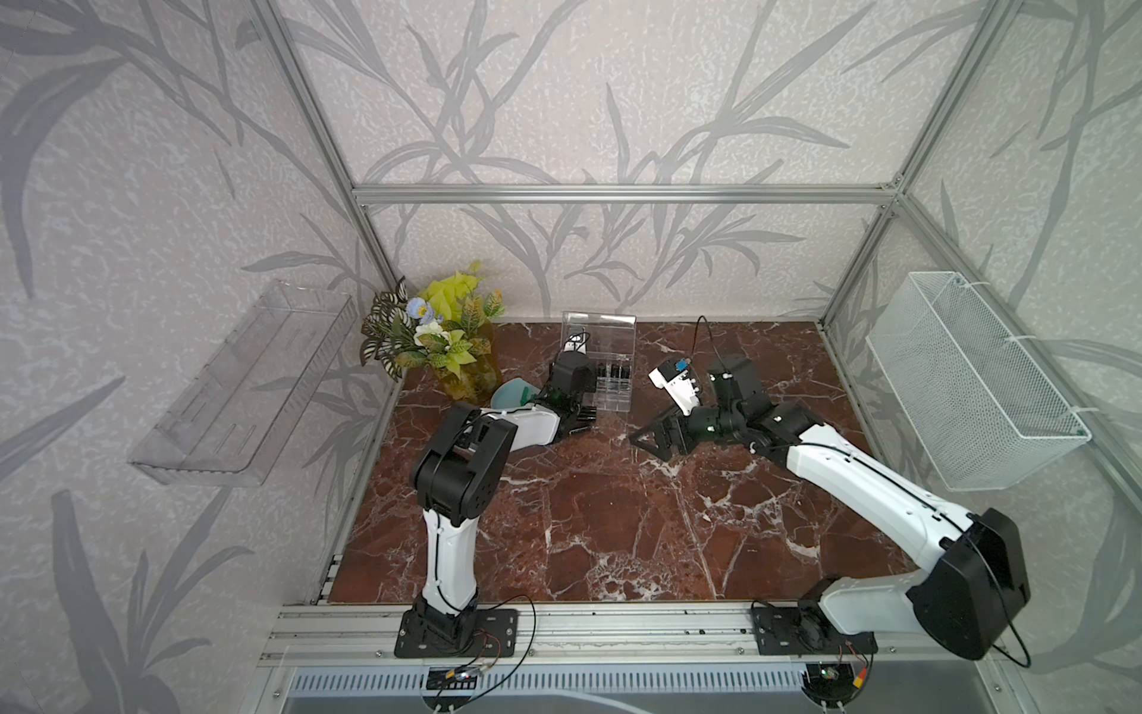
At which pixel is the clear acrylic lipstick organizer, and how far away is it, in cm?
(611, 348), 117.4 cm
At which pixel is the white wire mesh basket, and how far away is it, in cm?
(999, 428), 60.4 cm
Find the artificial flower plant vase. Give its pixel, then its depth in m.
(444, 326), 0.905 m
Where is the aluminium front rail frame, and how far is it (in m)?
(641, 659), 0.737 m
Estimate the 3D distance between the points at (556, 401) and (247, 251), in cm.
56.0
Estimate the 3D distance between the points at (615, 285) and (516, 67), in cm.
54.9
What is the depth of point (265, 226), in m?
0.747
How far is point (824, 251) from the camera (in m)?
1.112
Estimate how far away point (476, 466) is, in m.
0.535
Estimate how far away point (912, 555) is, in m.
0.455
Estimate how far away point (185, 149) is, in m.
0.603
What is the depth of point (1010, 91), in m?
0.727
